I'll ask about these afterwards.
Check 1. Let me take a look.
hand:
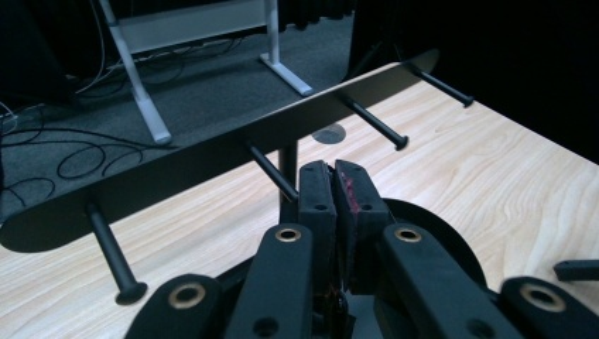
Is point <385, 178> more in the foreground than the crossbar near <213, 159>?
No
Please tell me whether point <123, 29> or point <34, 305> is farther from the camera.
That would be point <123, 29>.
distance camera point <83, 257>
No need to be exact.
It's 30 centimeters away.
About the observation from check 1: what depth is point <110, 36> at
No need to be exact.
Looks like 154 centimeters.
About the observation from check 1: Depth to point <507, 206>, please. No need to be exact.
It's roughly 35 centimeters from the lens.
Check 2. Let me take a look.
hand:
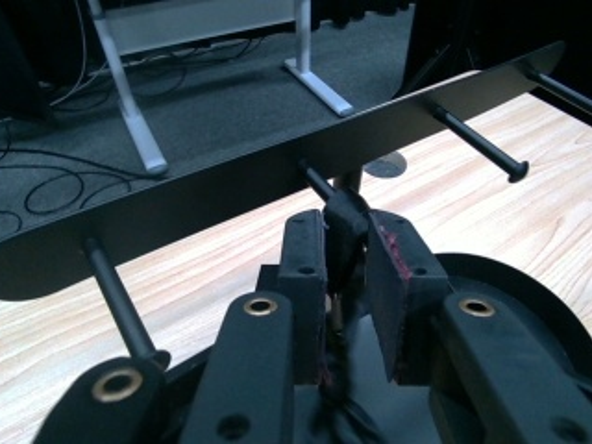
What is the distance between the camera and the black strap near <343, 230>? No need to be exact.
Somewhere near 10 centimeters.
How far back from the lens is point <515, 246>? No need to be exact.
It's about 34 centimeters away.
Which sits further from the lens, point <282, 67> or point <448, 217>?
That would be point <282, 67>.
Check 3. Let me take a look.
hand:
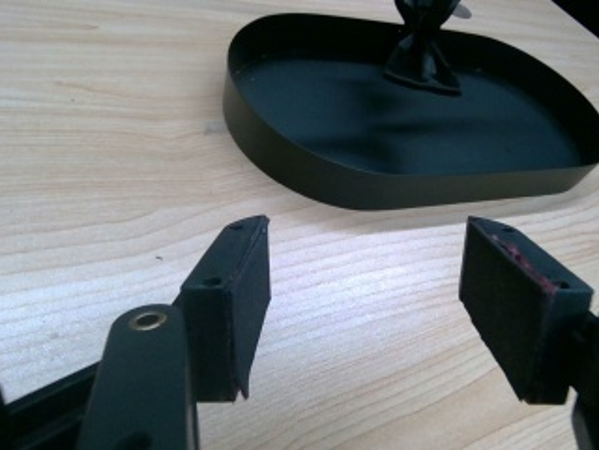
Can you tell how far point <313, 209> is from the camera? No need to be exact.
Approximately 22 centimeters.
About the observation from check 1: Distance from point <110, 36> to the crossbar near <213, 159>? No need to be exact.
It's about 181 centimeters.
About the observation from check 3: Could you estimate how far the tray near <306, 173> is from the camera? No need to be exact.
Its depth is about 21 centimeters.
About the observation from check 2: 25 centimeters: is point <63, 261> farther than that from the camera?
No
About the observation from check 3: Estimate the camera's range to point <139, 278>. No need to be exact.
The camera is 17 centimeters from point <139, 278>.
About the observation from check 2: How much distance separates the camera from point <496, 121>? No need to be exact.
Around 46 centimeters.
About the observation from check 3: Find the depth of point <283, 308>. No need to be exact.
It's 18 centimeters away.
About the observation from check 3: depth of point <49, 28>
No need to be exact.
Estimated at 25 centimeters.
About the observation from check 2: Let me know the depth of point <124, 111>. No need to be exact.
154 centimeters.
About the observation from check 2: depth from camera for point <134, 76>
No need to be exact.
It's about 181 centimeters away.
